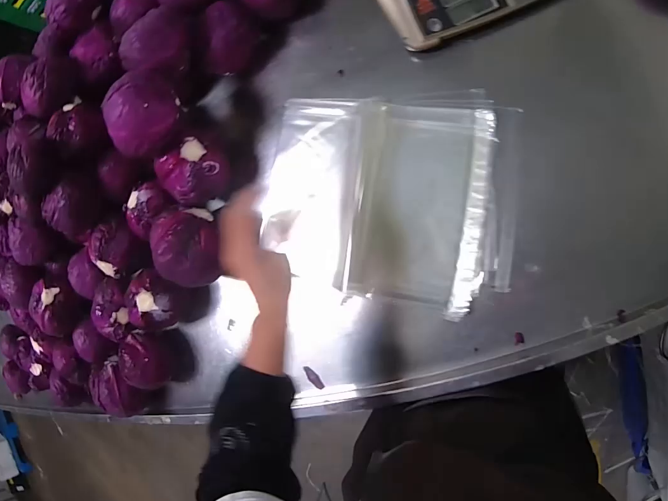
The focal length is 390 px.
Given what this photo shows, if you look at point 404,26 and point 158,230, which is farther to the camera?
point 158,230

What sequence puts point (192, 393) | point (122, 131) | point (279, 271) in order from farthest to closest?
point (192, 393)
point (122, 131)
point (279, 271)

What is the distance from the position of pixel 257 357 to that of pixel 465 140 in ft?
1.249

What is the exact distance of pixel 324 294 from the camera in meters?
0.582

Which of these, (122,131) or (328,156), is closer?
(122,131)

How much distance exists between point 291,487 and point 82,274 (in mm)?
614

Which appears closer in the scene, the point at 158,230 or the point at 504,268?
the point at 504,268

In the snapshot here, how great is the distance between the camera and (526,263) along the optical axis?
1.552 feet

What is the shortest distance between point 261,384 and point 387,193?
0.290 meters

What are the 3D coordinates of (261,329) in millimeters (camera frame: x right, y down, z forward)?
(-75, 82, 393)

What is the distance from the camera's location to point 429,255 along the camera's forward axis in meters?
0.511

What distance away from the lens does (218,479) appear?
13.77 inches

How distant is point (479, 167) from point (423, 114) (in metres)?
0.107

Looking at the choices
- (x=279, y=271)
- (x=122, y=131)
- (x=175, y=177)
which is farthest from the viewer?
(x=175, y=177)

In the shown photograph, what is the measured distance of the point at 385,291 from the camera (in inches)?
21.12

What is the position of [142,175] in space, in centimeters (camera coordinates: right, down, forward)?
(-35.8, -13.6, 65.5)

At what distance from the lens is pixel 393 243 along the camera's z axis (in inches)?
20.43

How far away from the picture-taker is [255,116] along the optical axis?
2.243ft

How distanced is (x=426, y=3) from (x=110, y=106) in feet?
1.559

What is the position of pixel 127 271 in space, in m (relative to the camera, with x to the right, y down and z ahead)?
(-0.403, 0.044, 0.685)

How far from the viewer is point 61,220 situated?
1.938 feet

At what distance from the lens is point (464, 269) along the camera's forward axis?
49.9 cm

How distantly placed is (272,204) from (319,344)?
231 millimetres
